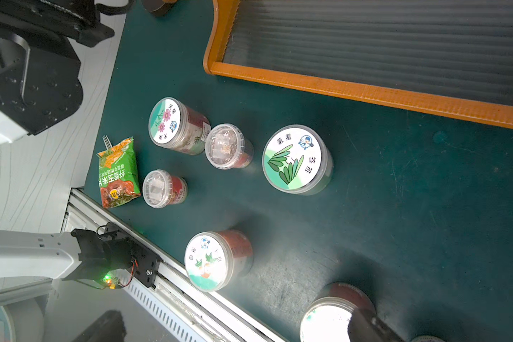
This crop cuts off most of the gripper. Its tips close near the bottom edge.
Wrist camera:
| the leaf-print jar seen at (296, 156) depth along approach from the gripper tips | 23.5 cm |
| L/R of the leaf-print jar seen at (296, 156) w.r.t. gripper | right |
